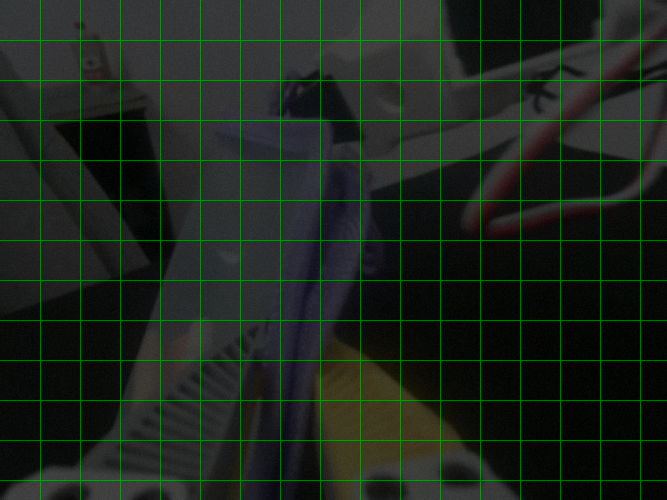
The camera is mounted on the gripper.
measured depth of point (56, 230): 64cm
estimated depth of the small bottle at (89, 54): 159cm
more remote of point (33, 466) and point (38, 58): point (38, 58)
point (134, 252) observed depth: 79cm
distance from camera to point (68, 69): 165cm
